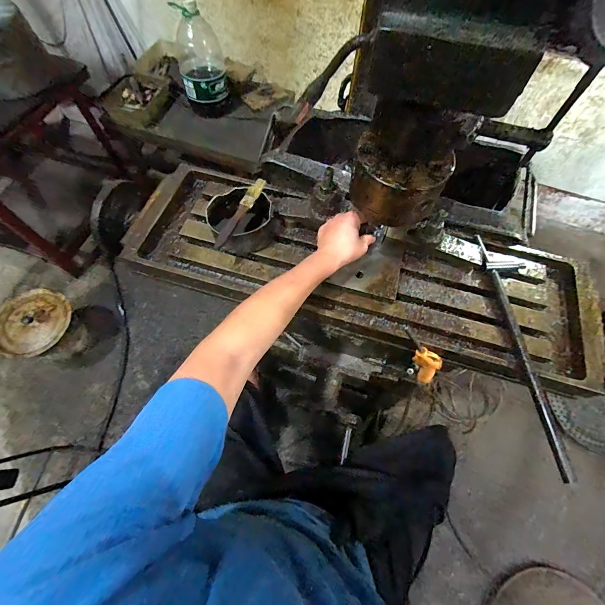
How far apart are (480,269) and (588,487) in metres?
1.353

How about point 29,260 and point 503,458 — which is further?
point 29,260

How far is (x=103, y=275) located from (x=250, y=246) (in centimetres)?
127.1

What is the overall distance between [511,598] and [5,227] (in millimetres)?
2498

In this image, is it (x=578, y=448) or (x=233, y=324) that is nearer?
(x=233, y=324)

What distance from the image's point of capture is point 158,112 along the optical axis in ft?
4.489

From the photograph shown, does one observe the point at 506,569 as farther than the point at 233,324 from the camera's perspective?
Yes

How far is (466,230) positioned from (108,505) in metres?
0.628

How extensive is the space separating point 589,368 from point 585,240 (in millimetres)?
1615

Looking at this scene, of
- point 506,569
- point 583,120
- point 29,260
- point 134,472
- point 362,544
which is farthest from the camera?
point 29,260

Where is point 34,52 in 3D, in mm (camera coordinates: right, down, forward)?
(-878, -822, 1007)

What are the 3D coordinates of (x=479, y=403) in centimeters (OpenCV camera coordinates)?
(71.7, 40.5, 129.4)

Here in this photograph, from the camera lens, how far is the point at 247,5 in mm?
1317

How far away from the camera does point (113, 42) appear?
162.5 cm

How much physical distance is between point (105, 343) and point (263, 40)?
4.960ft

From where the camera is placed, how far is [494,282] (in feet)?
1.753

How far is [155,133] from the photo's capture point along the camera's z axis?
1374 mm

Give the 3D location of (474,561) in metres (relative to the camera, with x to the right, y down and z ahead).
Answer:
(0.595, 0.893, 1.130)

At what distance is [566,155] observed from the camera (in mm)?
1412

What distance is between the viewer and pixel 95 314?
1384 millimetres

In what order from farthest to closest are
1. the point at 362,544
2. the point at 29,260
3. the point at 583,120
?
the point at 29,260 → the point at 583,120 → the point at 362,544

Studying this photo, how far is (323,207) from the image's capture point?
510mm

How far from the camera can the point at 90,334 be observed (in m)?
1.343
